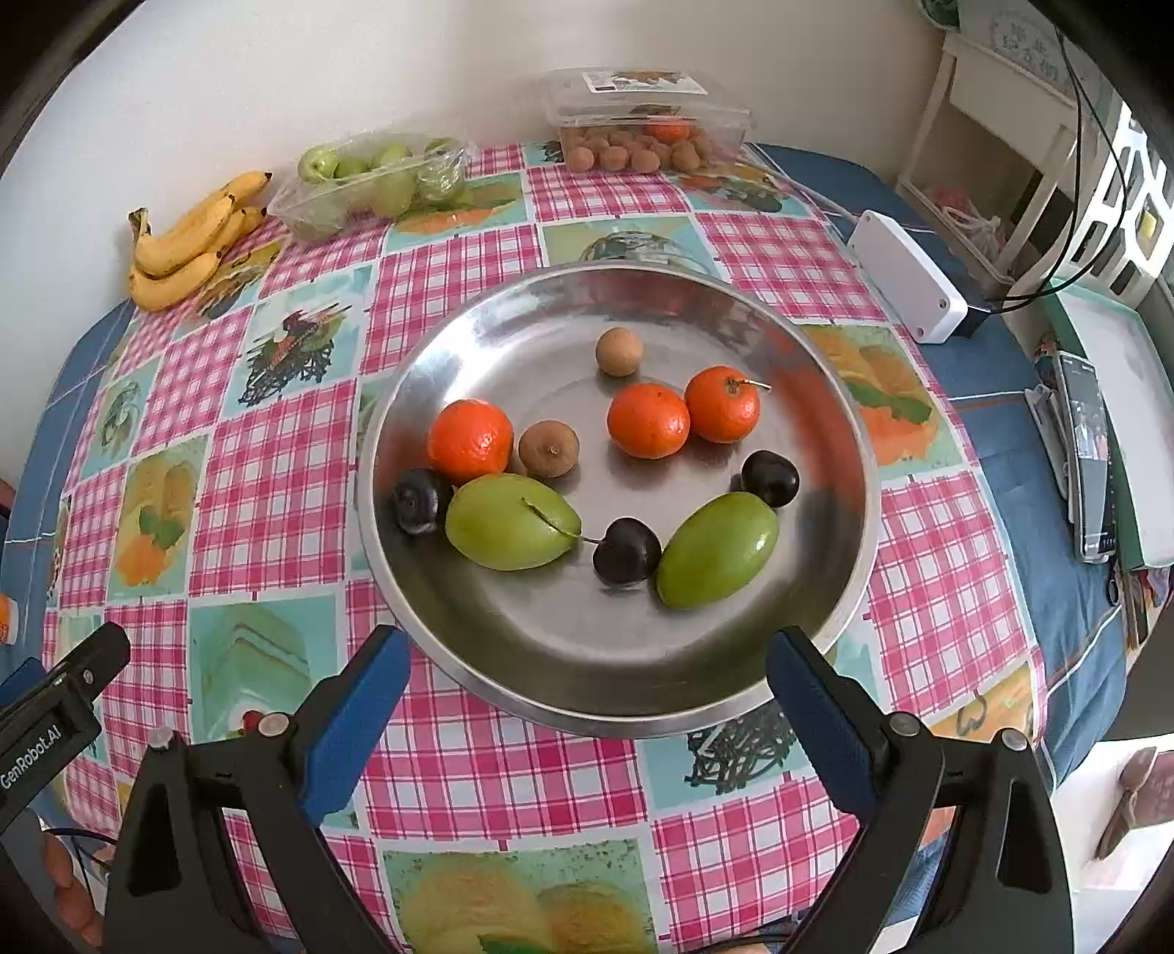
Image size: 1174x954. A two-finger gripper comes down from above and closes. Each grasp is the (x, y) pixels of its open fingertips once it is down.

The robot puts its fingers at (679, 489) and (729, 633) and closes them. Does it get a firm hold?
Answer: Yes

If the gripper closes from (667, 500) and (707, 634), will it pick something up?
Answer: Yes

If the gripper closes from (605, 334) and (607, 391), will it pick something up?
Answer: Yes

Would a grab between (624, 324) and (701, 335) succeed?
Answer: No

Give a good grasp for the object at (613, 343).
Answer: [[577, 359], [660, 365]]

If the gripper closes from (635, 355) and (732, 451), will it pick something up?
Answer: No

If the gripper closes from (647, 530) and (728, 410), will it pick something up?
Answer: No

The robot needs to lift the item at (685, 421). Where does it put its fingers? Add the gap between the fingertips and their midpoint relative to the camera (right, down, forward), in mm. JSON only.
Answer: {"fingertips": [[585, 425], [705, 449]], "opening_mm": 60, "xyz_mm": [29, -33, 214]}

